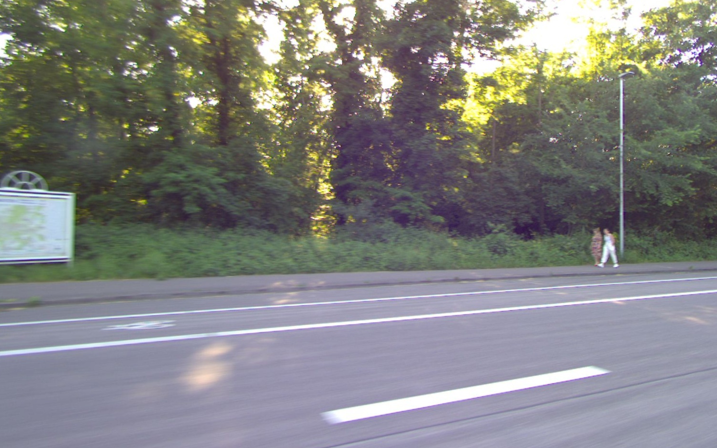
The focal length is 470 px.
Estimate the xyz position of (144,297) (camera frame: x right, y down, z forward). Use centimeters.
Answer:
(-498, 164, 1156)

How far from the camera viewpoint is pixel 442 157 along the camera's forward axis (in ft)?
69.5

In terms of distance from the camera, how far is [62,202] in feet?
50.8

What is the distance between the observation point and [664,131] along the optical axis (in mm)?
19519

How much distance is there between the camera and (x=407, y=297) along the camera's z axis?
10.2m

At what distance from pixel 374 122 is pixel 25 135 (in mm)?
14105

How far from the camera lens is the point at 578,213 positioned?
23192 millimetres

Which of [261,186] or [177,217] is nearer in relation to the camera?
[177,217]

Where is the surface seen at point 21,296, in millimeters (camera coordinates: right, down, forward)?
(-7391, 1523, 11134)

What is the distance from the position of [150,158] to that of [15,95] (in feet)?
23.2

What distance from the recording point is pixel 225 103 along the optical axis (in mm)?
23155

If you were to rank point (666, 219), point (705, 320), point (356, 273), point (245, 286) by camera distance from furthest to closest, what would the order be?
1. point (666, 219)
2. point (356, 273)
3. point (245, 286)
4. point (705, 320)

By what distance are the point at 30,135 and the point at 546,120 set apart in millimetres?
24436

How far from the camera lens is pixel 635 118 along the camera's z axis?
23574 millimetres

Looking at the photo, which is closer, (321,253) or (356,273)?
(356,273)

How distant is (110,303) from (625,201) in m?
22.7

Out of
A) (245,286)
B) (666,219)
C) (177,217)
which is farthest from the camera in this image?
(666,219)

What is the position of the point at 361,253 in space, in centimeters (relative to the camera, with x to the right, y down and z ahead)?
(14, 105, 1761)

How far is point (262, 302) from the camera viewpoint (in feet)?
32.7

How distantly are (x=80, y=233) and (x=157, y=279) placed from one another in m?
4.41

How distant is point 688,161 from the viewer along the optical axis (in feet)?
68.7

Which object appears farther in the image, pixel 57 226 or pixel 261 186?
pixel 261 186

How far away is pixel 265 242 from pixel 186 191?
6423mm
